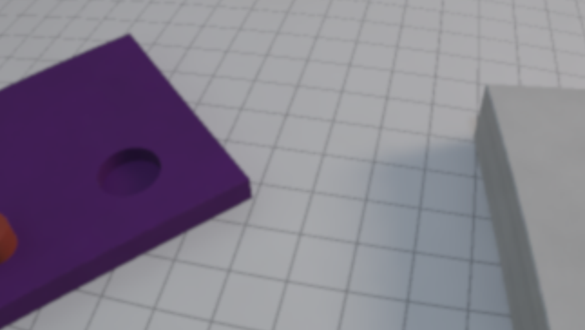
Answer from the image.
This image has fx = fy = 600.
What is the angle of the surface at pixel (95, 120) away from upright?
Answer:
90 degrees
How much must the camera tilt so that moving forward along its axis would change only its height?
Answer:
44 degrees
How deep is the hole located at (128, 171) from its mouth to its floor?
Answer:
1.0 cm
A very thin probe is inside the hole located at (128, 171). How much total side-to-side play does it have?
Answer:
3.6 cm
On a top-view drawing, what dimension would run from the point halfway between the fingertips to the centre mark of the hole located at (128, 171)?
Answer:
17.9 cm
